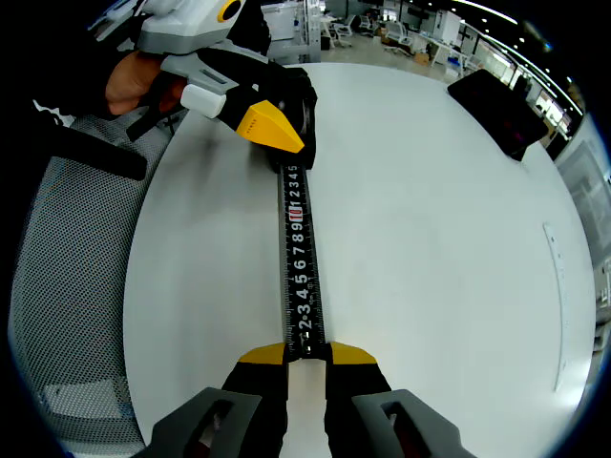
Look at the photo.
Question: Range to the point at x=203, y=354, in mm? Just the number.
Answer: 121

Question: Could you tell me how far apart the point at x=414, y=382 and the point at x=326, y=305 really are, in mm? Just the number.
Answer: 93

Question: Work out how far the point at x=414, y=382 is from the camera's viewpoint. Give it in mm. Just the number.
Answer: 108

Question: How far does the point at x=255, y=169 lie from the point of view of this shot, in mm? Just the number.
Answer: 181

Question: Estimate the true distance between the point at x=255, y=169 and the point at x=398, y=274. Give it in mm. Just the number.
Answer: 157

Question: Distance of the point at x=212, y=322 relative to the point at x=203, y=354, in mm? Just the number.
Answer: 27

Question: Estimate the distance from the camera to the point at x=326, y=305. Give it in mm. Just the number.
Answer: 134

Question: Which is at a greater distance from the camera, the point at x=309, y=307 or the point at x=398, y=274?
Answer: point at x=398, y=274

